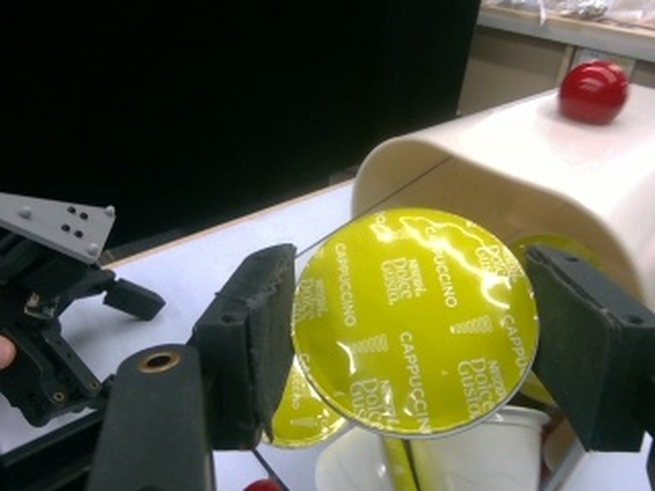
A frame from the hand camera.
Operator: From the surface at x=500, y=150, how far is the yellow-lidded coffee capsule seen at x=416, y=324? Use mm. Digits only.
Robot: 94
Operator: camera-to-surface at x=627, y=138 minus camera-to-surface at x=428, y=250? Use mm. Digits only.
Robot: 73
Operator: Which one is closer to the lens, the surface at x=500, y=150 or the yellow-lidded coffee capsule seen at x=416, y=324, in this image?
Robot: yellow-lidded coffee capsule seen at x=416, y=324
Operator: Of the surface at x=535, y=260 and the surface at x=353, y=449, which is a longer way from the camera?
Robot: surface at x=353, y=449
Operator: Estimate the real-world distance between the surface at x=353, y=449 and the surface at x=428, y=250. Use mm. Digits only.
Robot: 92
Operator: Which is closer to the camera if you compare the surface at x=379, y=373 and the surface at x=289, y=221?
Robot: surface at x=379, y=373
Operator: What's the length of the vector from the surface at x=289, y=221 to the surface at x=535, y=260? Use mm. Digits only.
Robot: 427
